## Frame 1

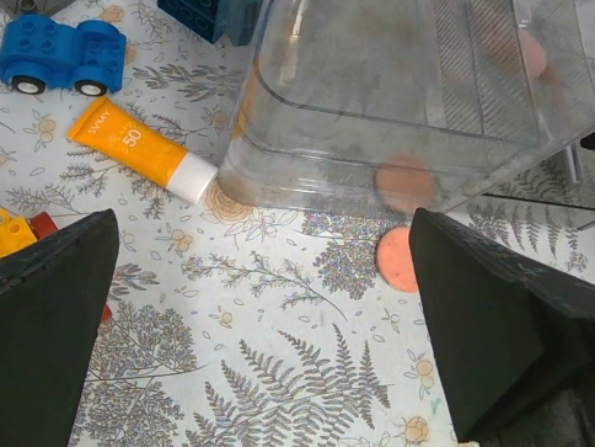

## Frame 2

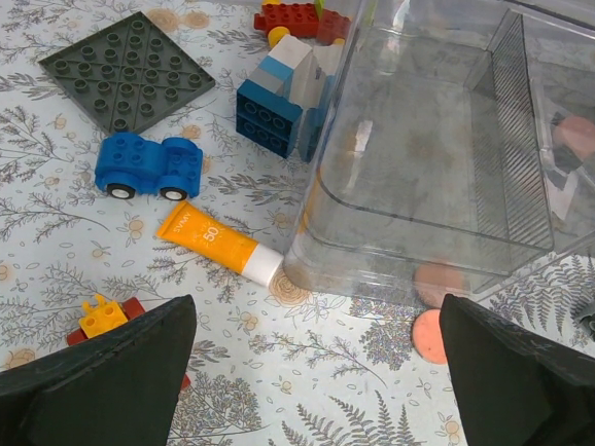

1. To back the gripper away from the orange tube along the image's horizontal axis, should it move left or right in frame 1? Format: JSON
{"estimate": "right"}
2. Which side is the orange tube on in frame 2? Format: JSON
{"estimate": "left"}
